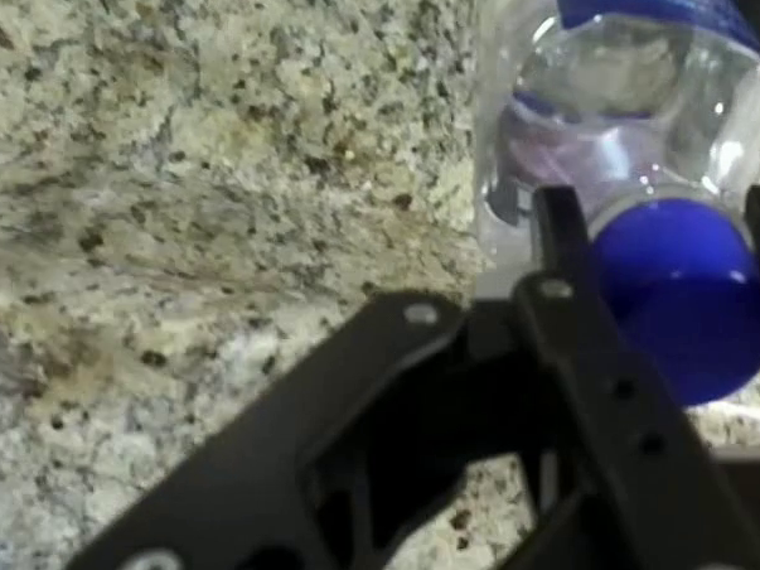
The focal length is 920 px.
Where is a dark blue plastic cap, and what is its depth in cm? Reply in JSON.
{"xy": [678, 270], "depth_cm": 13.9}
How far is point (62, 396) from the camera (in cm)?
28.5
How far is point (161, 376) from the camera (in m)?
0.289
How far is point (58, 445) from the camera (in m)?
0.293
